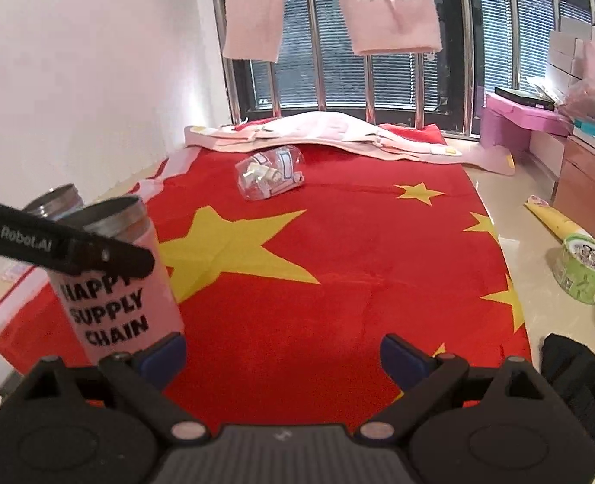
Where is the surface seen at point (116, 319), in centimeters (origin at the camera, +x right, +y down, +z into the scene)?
(-10.1, 4.2, 15.5)

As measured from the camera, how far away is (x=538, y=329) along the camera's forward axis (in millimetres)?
219

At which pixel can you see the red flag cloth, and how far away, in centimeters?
(326, 272), 31.3 centimeters

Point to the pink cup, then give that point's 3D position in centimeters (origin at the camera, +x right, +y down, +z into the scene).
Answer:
(54,203), at (-25.7, -4.5, 26.8)

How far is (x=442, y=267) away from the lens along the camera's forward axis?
301 millimetres

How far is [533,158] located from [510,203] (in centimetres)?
22.9

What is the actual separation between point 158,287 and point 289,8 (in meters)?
0.84

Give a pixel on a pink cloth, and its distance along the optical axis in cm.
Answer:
[326, 133], 68.7 cm

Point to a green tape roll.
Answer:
(586, 267)

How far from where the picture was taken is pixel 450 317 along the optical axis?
245 mm

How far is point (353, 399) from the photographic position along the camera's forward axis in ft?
0.64

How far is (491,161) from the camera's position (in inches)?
21.91

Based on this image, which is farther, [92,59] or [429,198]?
[92,59]

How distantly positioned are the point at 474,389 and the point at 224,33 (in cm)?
97.7

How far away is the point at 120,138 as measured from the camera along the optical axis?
2.136ft

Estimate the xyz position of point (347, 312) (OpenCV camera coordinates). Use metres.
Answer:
(0.042, 0.059, 0.264)

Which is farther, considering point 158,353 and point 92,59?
point 92,59

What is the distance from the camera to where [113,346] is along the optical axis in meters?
0.16

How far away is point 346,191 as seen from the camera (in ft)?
1.56

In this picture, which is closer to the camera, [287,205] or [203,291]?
[203,291]

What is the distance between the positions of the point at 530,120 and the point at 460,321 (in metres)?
0.47
